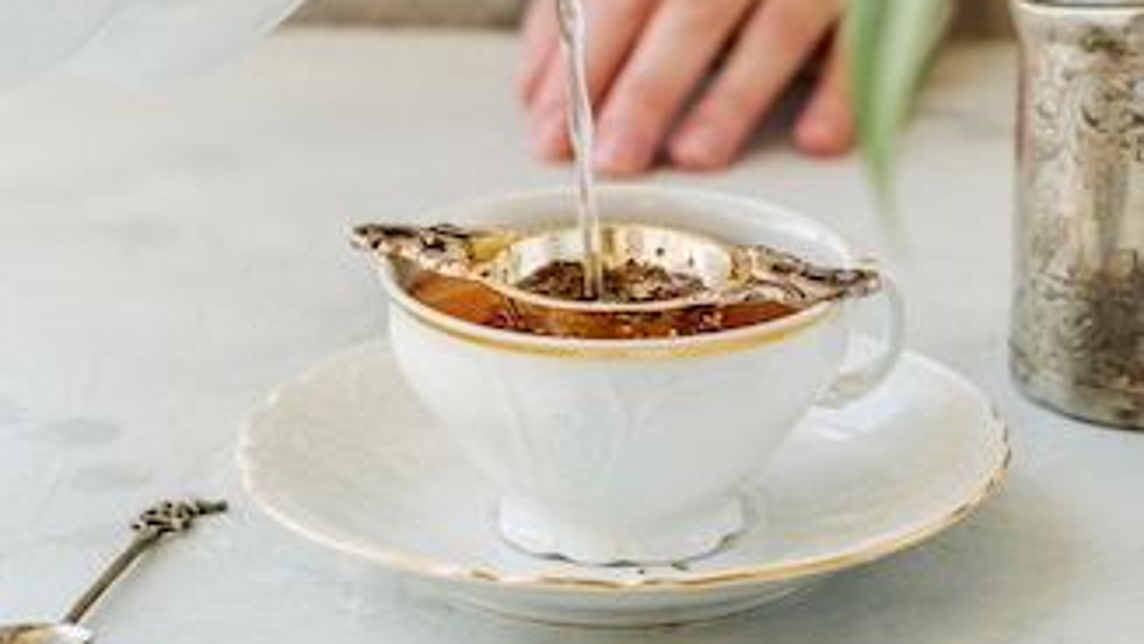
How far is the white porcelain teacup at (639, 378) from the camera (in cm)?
76.3
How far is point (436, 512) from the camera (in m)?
0.82
